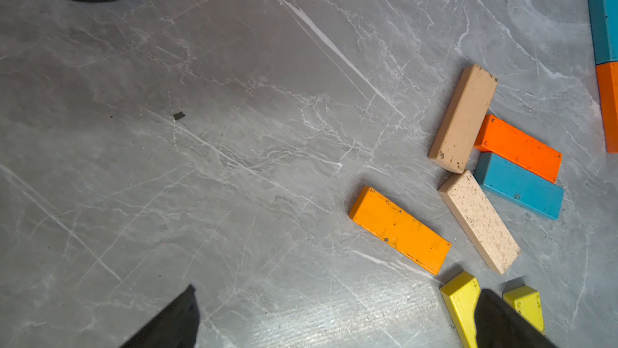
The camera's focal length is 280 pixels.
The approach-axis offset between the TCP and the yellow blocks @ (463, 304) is 3.6 in.
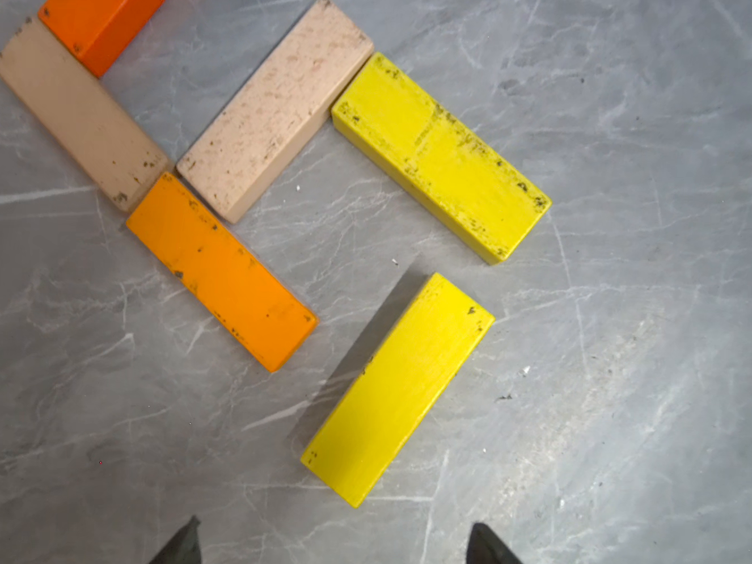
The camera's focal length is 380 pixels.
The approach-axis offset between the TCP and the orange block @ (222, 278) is 3.4 in.
